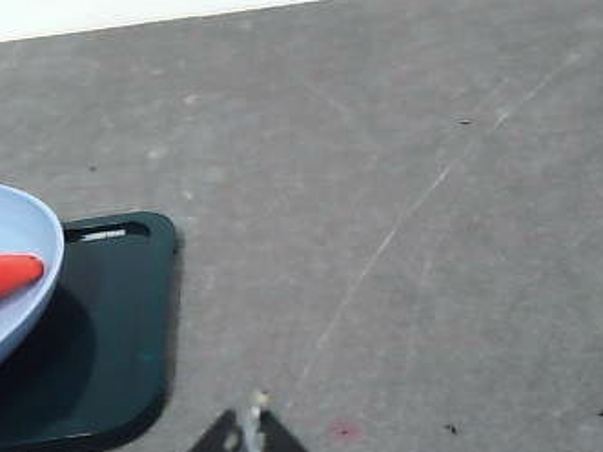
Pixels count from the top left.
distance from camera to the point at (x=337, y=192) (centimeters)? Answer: 43.7
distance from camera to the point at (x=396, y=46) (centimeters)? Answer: 61.7
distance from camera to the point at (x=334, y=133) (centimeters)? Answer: 50.0
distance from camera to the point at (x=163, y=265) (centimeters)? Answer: 38.0
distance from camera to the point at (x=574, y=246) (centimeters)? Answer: 37.4
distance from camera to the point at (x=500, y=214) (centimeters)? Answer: 40.3
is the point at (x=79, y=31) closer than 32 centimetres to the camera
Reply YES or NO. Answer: NO.
